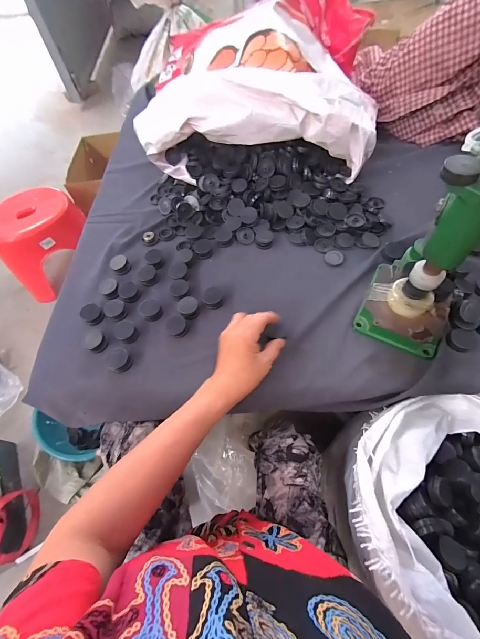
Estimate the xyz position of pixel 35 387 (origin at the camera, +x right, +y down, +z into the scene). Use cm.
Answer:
(-30.3, 10.1, 44.3)

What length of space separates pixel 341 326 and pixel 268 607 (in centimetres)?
34.7

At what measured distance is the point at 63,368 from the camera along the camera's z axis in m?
0.45

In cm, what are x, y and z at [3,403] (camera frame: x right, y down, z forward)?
(-74.1, 26.2, 93.4)

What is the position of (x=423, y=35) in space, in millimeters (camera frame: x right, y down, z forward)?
(365, -565, 593)

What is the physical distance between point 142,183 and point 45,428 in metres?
0.73

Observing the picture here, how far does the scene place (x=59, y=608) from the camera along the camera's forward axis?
0.730 ft

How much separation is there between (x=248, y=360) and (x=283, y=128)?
1.380 ft

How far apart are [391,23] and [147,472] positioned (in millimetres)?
2329

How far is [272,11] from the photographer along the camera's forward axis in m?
0.58

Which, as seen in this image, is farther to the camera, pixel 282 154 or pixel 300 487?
pixel 282 154

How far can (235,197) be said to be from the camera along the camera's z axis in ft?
1.95

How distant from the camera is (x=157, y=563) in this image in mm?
265

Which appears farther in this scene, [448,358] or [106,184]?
[106,184]

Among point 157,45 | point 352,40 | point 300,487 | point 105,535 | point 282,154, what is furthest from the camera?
point 157,45

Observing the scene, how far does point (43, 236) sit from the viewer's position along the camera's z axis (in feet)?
3.42

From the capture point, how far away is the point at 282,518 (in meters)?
0.41

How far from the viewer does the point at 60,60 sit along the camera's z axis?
5.842 feet

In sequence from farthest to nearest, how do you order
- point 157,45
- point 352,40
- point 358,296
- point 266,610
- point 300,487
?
point 157,45, point 352,40, point 358,296, point 300,487, point 266,610

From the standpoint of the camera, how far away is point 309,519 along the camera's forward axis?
40.8cm

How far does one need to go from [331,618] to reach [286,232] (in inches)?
21.06

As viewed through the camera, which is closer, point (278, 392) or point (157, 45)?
point (278, 392)

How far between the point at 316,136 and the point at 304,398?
1.493ft
